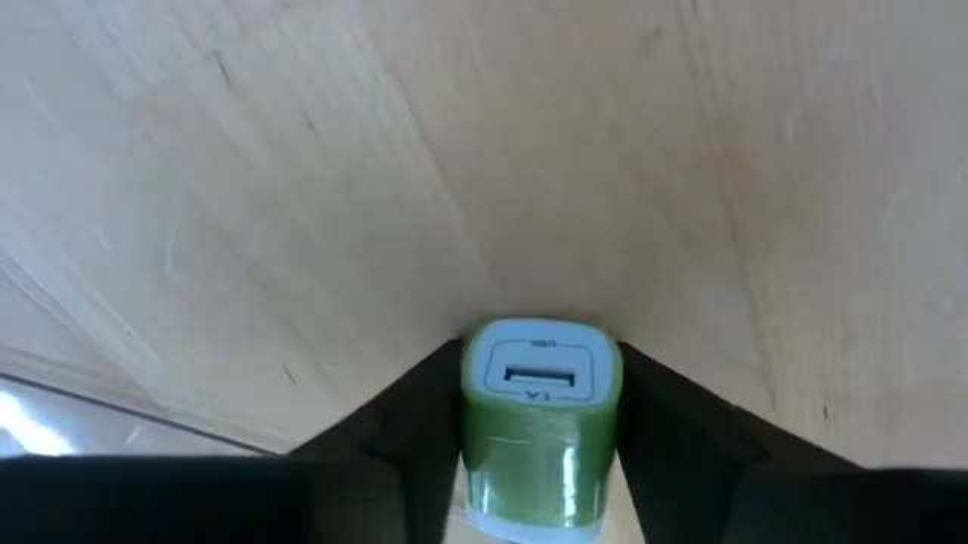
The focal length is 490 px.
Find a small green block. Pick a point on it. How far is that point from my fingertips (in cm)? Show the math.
Where the fingertips would meet: pixel (534, 362), depth ~ 11.0 cm
Small green block: pixel (540, 416), depth ~ 8.3 cm
Forward = object depth - fingertip depth = 8.3 - 11.0 = -2.7 cm
Right of the fingertips ~ -0.1 cm
Down from the fingertips ~ 0.5 cm
Straight-line distance = sqrt(forward**2 + right**2 + down**2) = sqrt((-2.7)**2 + (-0.1)**2 + 0.5**2) = 2.7 cm
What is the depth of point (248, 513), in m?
0.036
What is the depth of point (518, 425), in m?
0.084
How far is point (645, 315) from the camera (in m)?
0.106
